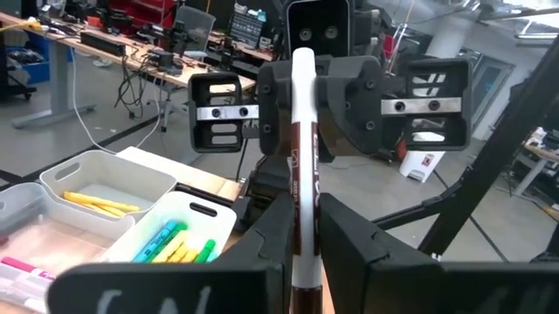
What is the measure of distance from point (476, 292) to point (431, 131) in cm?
17.1

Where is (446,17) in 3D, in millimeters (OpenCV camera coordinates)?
(2490, -2141, 4225)

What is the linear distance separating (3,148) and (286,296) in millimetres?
2574

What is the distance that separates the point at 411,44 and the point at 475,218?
249.6 centimetres

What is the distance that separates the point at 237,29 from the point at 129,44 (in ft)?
8.51

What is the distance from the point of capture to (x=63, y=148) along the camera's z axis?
2046 millimetres

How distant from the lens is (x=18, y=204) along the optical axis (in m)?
0.44

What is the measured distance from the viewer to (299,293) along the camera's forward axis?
3.75 inches

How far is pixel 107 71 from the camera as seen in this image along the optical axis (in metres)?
3.59

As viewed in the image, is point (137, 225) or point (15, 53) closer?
point (137, 225)

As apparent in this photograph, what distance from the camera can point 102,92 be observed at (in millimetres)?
3059

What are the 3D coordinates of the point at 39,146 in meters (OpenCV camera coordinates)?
(-1.719, -0.089, 1.987)

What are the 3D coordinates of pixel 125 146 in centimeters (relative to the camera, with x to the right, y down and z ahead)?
(-128.4, -11.0, 231.0)

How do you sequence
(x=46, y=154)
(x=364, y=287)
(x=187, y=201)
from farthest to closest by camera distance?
1. (x=46, y=154)
2. (x=187, y=201)
3. (x=364, y=287)

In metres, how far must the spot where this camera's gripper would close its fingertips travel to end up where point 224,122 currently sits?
0.11

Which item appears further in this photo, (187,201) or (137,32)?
(137,32)

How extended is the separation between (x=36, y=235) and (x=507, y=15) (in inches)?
224.23

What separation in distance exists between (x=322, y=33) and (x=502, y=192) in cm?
520.7

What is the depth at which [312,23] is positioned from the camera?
0.20m

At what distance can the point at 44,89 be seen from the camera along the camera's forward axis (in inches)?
106.52

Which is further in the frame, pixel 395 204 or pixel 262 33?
pixel 262 33

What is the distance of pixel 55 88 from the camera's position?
2.27 meters

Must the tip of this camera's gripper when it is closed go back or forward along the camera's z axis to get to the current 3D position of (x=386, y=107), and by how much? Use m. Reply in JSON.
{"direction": "forward", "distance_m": 0.069}

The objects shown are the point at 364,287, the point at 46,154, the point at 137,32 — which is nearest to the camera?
the point at 364,287

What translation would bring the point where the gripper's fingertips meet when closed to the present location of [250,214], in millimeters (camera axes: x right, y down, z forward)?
(-76, 96, 484)

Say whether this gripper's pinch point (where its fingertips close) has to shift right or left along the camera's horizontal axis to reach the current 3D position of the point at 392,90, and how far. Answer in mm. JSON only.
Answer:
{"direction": "right", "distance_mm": 62}

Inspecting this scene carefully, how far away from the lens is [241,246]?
66mm
